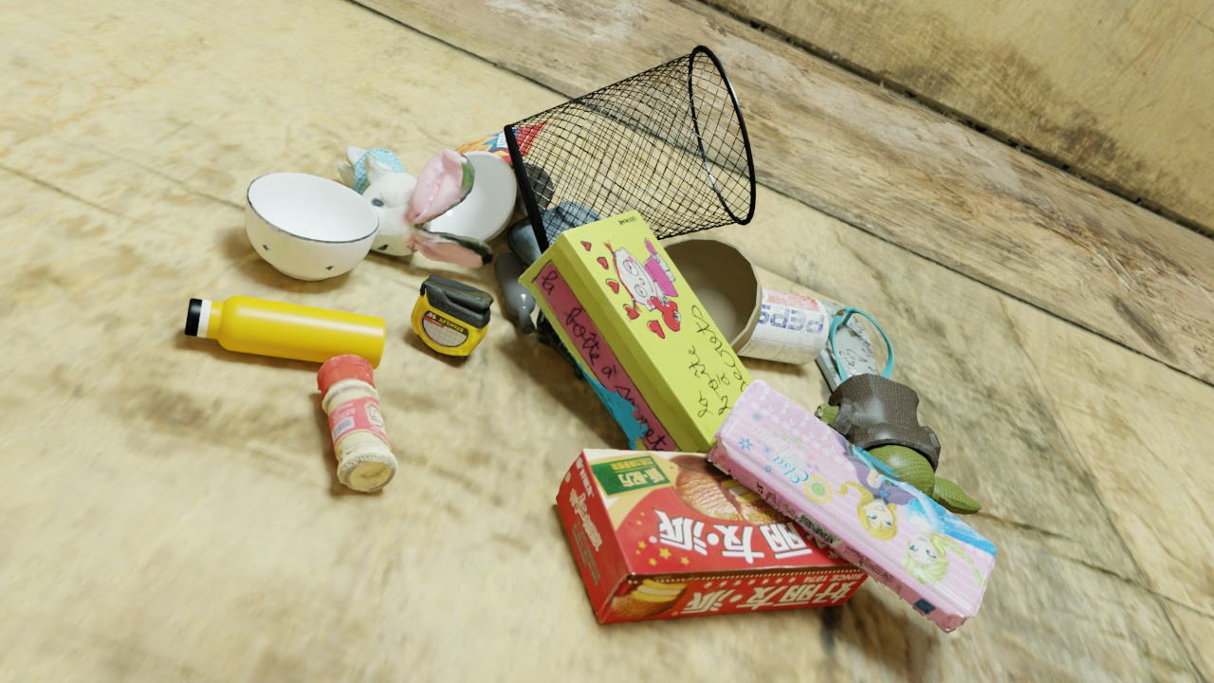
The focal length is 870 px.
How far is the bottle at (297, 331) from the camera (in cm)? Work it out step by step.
Edge pixels: (186, 317), (384, 345)
True size ≈ 15.7 cm
Apparent size = √((384 - 186)² + (345 - 317)²) = 200 px
Distance = focal length × true size / apparent size = 870 × 15.7 / 200 = 68.3 cm
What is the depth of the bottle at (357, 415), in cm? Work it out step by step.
Edge pixels: (341, 355), (371, 492)
True size ≈ 10.3 cm
Apparent size = √((371 - 341)² + (492 - 355)²) = 140 px
Distance = focal length × true size / apparent size = 870 × 10.3 / 140 = 64.0 cm
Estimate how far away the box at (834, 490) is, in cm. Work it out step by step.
Edge pixels: (728, 413), (983, 598)
True size ≈ 24.7 cm
Apparent size = √((983 - 728)² + (598 - 413)²) = 315 px
Distance = focal length × true size / apparent size = 870 × 24.7 / 315 = 68.2 cm
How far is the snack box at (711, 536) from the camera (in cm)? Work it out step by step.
Edge pixels: (587, 593), (863, 571)
True size ≈ 21.5 cm
Apparent size = √((863 - 587)² + (593 - 571)²) = 277 px
Distance = focal length × true size / apparent size = 870 × 21.5 / 277 = 67.5 cm
